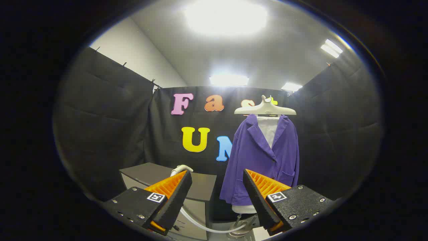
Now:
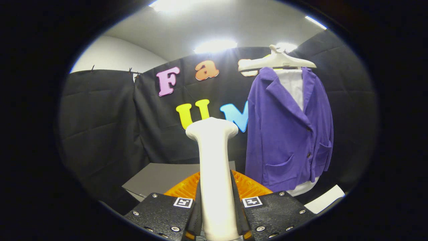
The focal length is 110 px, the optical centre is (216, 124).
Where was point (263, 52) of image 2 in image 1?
[266, 95]
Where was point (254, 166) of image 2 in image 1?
[228, 181]
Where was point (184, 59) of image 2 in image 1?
[199, 88]
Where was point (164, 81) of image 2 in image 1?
[178, 103]
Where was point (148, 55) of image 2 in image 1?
[171, 72]
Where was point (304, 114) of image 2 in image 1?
[271, 150]
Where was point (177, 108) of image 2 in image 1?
[182, 128]
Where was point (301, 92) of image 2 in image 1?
[273, 134]
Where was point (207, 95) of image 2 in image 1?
[209, 125]
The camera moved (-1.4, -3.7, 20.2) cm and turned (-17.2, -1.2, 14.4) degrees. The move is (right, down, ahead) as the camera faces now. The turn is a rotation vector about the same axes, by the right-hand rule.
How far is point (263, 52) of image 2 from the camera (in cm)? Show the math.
Same point in image 1: (266, 95)
Lens distortion: too large to triangulate
Depth ~ 84.3 cm
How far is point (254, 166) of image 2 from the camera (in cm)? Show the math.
Same point in image 1: (228, 181)
Lens distortion: too large to triangulate
Depth ~ 40.3 cm
